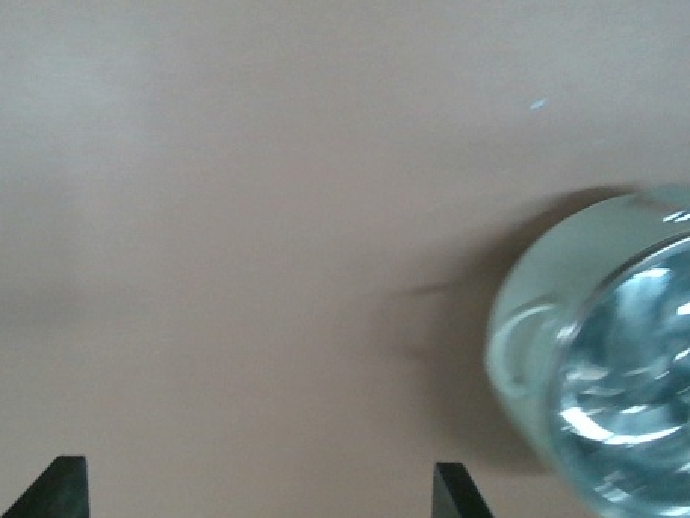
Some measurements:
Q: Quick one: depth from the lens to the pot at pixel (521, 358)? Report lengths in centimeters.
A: It's about 44.0 centimeters away.
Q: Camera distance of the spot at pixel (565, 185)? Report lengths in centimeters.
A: I'd estimate 52.2 centimeters.
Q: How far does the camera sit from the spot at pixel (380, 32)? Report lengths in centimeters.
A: Roughly 48.1 centimeters from the viewpoint.
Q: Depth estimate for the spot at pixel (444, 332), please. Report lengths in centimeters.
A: About 54.6 centimeters.
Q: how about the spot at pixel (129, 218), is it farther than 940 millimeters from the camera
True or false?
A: False.
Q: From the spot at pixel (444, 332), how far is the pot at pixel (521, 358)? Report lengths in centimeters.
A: That's roughly 11.2 centimeters.
